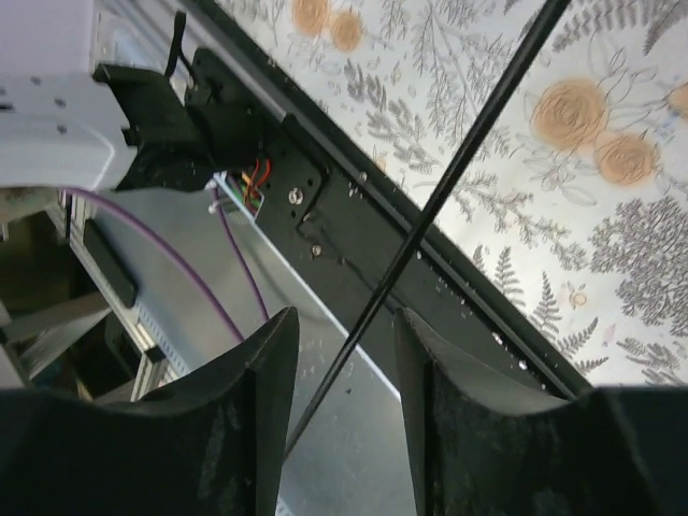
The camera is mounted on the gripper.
1. Is the point at <360, 101> nearer the camera than the point at <259, 462> is?
No.
2. Identify the one closer to the camera: the point at <43, 356> or the point at <363, 378>.
It's the point at <363, 378>.
3. What's the spatial distance between the point at <185, 199> and the point at <360, 101>?
Somewhere around 29.2cm.
4. distance from camera to the point at <309, 372>?
47.4cm.
5. Next: the point at <185, 199> or the point at <129, 242>, which is closer to the camera?
That would be the point at <185, 199>.
6. I want to know how far the point at <259, 462> is from the point at <43, 356>.
Around 252.8cm, point to point.
7. Kindly provide the distance between the point at <363, 378> and the point at <309, 372>.
That's roughly 7.9cm.
